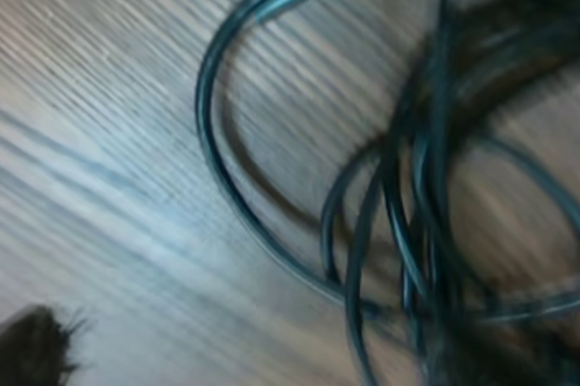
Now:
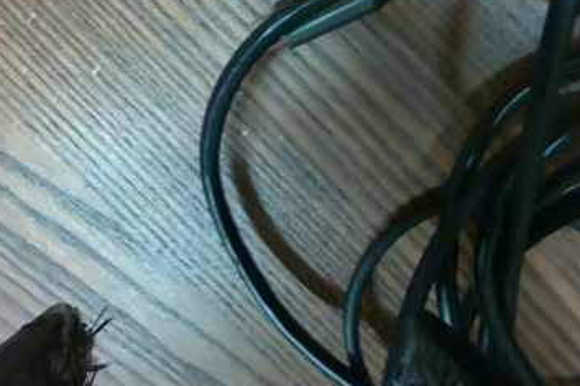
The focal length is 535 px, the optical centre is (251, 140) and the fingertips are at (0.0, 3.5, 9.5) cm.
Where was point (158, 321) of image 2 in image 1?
[170, 260]
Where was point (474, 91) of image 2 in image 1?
[409, 50]
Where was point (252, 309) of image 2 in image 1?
[248, 244]
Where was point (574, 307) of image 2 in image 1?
[501, 218]
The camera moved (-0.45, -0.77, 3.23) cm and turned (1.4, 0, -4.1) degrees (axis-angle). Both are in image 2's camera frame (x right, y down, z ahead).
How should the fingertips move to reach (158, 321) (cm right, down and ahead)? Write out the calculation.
In image 1: (170, 260)
Lens distortion: small
Corrected for the turn = (170, 260) rotated by (-1.4, 0, 4.1) degrees = (161, 268)
Disparity in y = 268 − 321 = -53 px
Pixels from centre = 268 − 140 = 128 px
Depth = (focal length × move down − pixels from centre × move ahead) ÷ disparity = (535 × (-0.77) − 128 × 3.23) ÷ (-53) = (-411.95 − 413.44) ÷ (-53) = -825.39 ÷ (-53) = 15.6 cm
Right of the camera = (x − centre x) × depth ÷ focal length = (158 − 251) × 15.6 ÷ 535 = -2.7 cm
Down from the camera = (y − centre y) × depth ÷ focal length = (321 − 140) × 15.6 ÷ 535 = 5.3 cm
Offset = (right, down, depth) − fingertips = (-2.7, 5.3, 15.6) − (0.0, 3.5, 9.5) = (-2.7, 1.8, 6.1) cm
Between the fingers? no
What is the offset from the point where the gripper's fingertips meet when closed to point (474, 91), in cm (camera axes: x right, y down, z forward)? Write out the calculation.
In image 1: (409, 50)
Lens distortion: small
Corrected for the turn = (409, 50) rotated by (-1.4, 0, 4.1) degrees = (414, 75)
Disparity in x = 414 − 474 = -60 px
Pixels from centre = 414 − 251 = 163 px
Depth = (focal length × move right − pixels from centre × move ahead) ÷ disparity = (535 × (-0.45) − 163 × 3.23) ÷ (-60) = (-240.75 − 526.49) ÷ (-60) = -767.24 ÷ (-60) = 12.8 cm
Right of the camera = (x − centre x) × depth ÷ focal length = (474 − 251) × 12.8 ÷ 535 = 5.3 cm
Down from the camera = (y − centre y) × depth ÷ focal length = (91 − 140) × 12.8 ÷ 535 = -1.2 cm
Offset = (right, down, depth) − fingertips = (5.3, -1.2, 12.8) − (0.0, 3.5, 9.5) = (5.3, -4.7, 3.3) cm
Between the fingers? no
